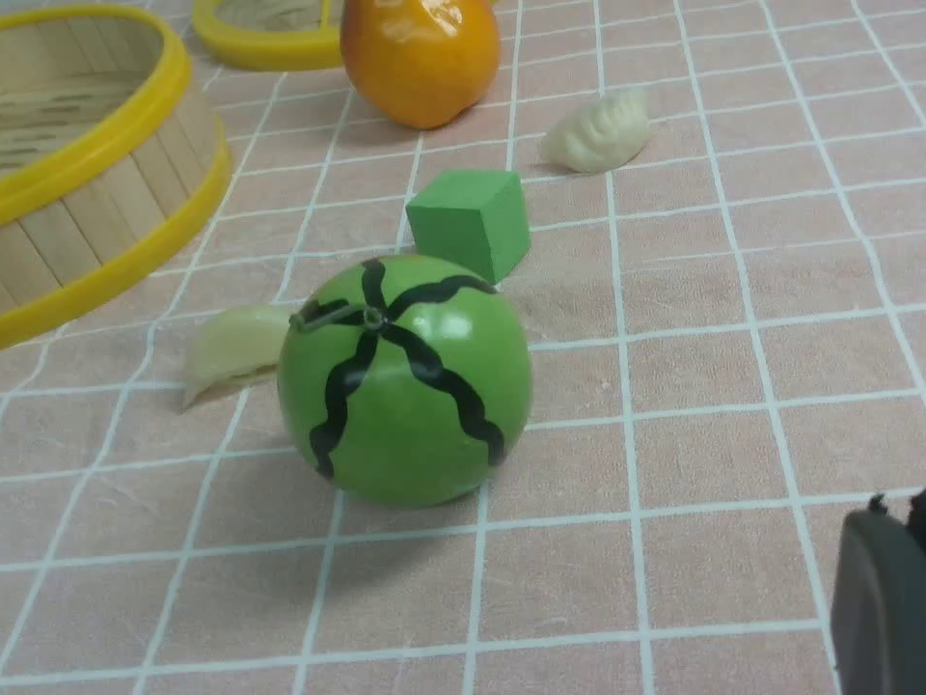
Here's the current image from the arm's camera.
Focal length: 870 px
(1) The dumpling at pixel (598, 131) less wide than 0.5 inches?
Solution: No.
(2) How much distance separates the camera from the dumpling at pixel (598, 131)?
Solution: 401 millimeters.
